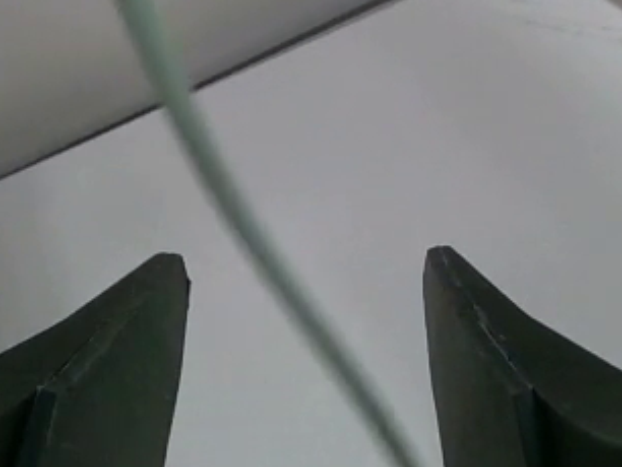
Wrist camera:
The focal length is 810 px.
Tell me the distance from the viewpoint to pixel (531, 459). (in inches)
2.8
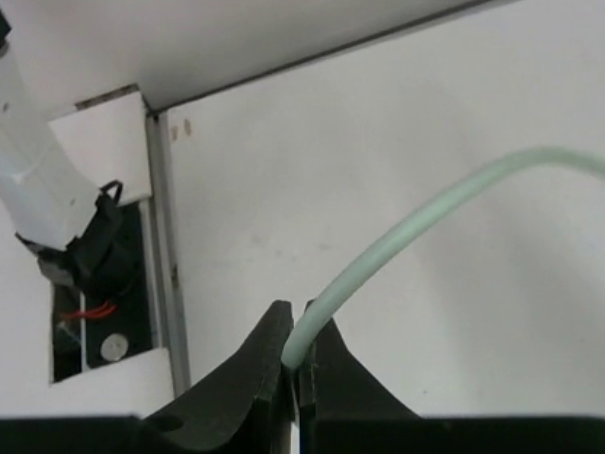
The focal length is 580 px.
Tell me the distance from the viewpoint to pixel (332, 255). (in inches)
23.8
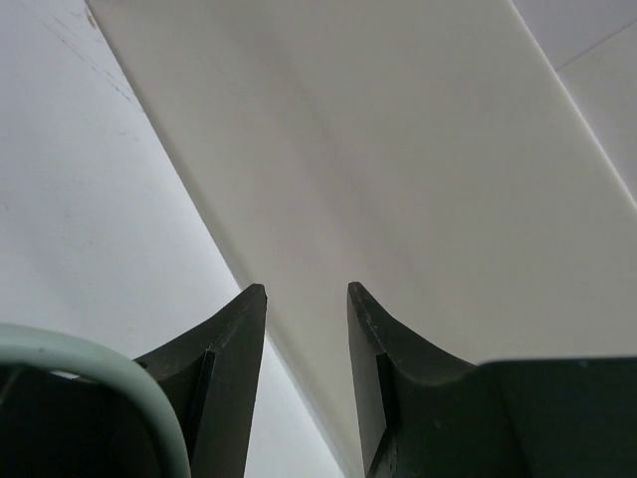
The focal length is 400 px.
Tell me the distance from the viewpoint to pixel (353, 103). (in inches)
20.9
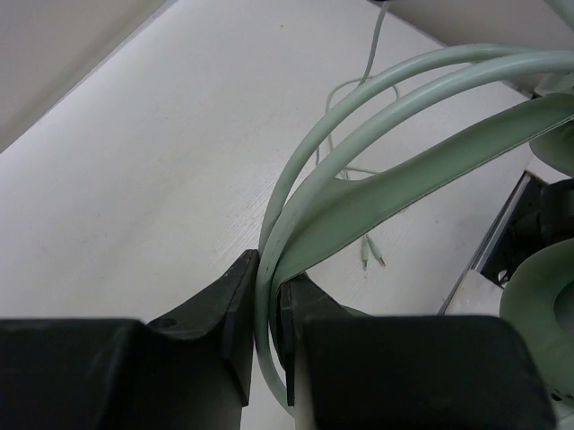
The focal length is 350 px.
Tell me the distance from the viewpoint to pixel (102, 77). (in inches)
23.9
